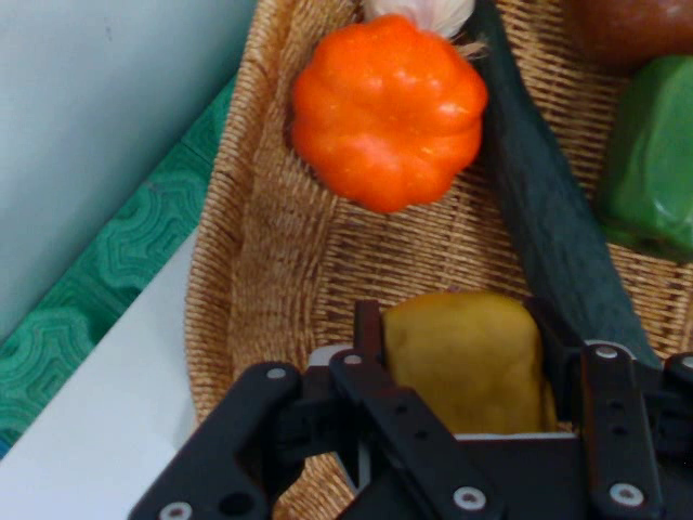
- How much jaw opening does the orange pumpkin at (389, 108) require? Use mm. Reply in plain English.
- The estimated width of the orange pumpkin at (389, 108) is 83 mm.
- Depth-wise, which is further back, the yellow pepper at (465, 358) or the orange pumpkin at (389, 108)? Reply in plain English.
- When the yellow pepper at (465, 358) and the orange pumpkin at (389, 108) are compared by camera distance, the farther is the orange pumpkin.
